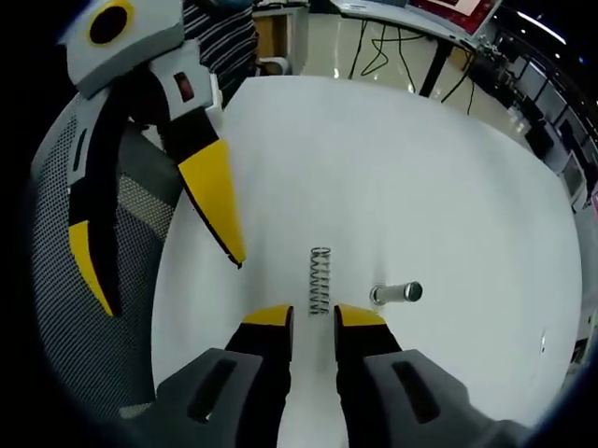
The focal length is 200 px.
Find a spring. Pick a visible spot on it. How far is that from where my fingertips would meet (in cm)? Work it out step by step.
Where the fingertips would meet: pixel (312, 311), depth ≈ 12.5 cm
Spring: pixel (320, 281), depth ≈ 14.8 cm
Forward = object depth - fingertip depth = 14.8 - 12.5 = 2.3 cm
Right of the fingertips ≈ 0.7 cm
Down from the fingertips ≈ -1.5 cm
Distance = √(forward² + right² + down²) = √(2.3² + 0.7² + (-1.5)²) = 2.8 cm
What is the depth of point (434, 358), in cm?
11.7
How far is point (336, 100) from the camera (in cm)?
24.5
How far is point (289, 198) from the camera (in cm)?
18.0
